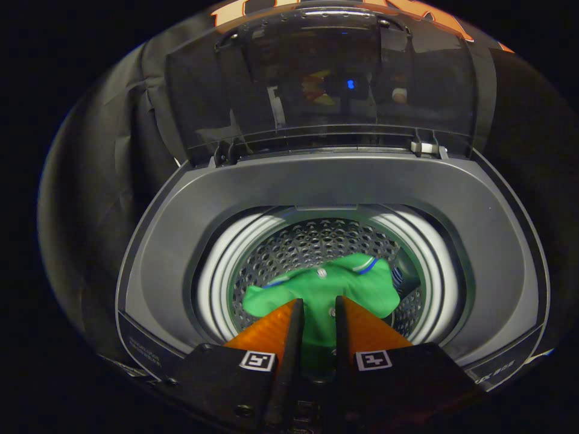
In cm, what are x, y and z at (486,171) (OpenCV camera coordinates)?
(20.3, -6.1, 12.4)

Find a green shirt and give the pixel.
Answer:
[324, 289]

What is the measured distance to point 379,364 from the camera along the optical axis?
5.0cm

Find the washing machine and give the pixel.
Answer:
(185,253)

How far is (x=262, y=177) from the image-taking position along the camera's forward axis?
0.720 feet

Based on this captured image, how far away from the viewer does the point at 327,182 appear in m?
0.211

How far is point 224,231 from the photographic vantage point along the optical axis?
26.0 cm

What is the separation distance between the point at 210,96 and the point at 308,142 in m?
0.140

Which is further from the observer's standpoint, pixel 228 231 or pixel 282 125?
pixel 228 231

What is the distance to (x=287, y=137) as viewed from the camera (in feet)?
0.677

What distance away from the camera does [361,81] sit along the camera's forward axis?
0.141 m

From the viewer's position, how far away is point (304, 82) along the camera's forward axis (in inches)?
6.12

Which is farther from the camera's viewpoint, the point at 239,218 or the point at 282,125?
the point at 239,218

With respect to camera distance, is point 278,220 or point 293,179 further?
point 278,220

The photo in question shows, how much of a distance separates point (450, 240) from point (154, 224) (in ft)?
1.068

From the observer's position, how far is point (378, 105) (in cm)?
15.7

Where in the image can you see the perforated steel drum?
(318, 242)

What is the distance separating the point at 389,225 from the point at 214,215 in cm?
22.5

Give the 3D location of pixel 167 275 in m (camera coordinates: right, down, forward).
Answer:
(-0.134, 0.068, 0.175)

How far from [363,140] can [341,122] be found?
0.034 metres
